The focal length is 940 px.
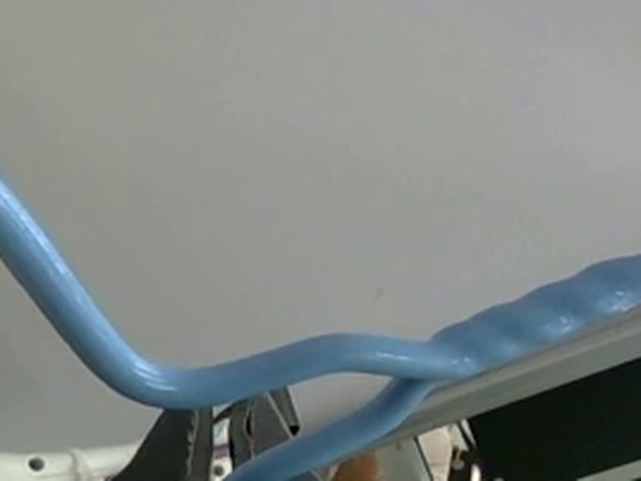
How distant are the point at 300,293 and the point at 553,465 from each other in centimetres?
36.9

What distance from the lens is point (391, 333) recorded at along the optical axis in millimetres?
827

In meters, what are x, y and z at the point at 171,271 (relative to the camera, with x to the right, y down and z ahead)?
(-0.126, 0.026, 0.776)

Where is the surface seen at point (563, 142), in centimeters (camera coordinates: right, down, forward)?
(18.6, -7.5, 75.3)

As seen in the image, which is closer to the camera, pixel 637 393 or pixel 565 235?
pixel 565 235

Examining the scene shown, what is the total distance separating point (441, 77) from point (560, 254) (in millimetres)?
193

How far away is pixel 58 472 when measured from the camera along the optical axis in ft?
1.453

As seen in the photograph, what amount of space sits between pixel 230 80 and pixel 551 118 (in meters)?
0.247

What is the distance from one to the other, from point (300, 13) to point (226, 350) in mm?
303

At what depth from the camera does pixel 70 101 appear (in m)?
0.694

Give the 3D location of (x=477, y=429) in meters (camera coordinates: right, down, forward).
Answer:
(0.162, 0.200, 0.998)

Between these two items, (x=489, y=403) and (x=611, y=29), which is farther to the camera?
(x=489, y=403)

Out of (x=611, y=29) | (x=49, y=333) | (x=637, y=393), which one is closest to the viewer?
(x=611, y=29)

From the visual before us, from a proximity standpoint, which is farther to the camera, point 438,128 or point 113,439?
point 113,439

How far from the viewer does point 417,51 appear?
0.706 m

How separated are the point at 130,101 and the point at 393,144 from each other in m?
0.205

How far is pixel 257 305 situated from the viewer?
80.0cm

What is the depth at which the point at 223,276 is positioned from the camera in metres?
0.783

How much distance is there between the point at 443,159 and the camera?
2.460 feet

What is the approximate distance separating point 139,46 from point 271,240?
191 millimetres

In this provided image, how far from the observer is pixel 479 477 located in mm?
1034

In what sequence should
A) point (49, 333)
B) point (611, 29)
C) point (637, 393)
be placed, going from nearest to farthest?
point (611, 29) → point (49, 333) → point (637, 393)

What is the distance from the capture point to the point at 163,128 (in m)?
0.712
